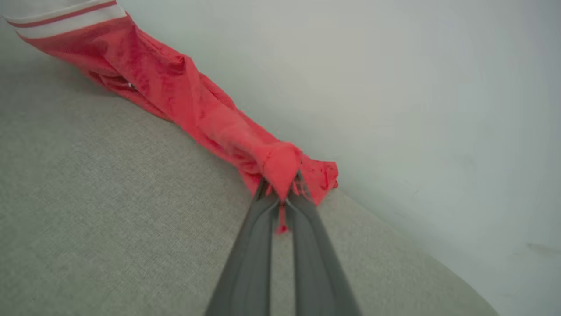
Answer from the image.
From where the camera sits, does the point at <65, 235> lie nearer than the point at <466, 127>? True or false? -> True.
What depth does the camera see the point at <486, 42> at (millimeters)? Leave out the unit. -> 228
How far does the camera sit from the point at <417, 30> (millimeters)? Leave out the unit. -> 254
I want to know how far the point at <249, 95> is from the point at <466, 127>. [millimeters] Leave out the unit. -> 364
